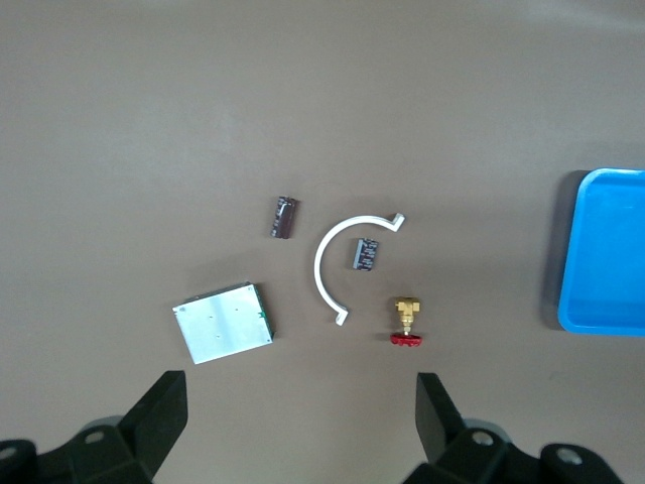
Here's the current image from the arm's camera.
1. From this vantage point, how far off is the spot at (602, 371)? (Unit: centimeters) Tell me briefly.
It's 67.3 centimeters away.
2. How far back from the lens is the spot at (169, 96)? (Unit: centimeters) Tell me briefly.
I'd estimate 58.2 centimeters.
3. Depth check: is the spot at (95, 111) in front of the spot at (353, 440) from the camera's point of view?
yep
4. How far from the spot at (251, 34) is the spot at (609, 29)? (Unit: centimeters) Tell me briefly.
It's about 53.4 centimeters.
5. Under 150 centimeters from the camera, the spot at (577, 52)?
yep
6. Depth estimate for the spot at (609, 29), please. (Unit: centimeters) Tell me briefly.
About 58.1 centimeters from the camera.
